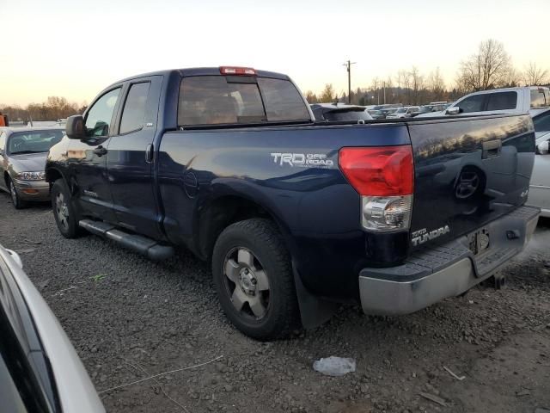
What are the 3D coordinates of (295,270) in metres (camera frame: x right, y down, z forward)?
(0.13, 0.40, 2.75)

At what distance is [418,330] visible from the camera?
3223mm

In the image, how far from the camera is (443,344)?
3037mm

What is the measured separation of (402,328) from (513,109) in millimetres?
8216

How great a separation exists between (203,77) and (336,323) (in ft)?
8.15

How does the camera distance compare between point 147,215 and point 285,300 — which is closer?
point 285,300

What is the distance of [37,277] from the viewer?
15.2 ft

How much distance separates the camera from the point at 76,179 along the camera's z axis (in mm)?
5223

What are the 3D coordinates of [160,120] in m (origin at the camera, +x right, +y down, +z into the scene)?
(-0.99, -0.75, 3.78)

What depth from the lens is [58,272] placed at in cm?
474

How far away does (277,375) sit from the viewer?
109 inches

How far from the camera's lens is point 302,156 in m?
2.55

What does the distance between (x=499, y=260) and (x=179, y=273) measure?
3.04 m

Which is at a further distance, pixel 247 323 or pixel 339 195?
pixel 247 323

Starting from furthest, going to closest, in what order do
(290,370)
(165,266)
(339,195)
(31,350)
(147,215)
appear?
(165,266)
(147,215)
(290,370)
(339,195)
(31,350)

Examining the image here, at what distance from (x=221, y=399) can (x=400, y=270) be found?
4.24 ft

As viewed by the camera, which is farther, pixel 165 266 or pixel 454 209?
pixel 165 266

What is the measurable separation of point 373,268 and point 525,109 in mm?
8766

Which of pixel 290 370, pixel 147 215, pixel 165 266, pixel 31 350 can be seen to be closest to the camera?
pixel 31 350

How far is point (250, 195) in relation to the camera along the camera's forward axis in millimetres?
2875

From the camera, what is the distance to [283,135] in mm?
2713

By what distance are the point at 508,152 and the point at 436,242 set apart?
41.1 inches

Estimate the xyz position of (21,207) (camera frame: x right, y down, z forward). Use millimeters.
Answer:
(-5130, 26, 8859)
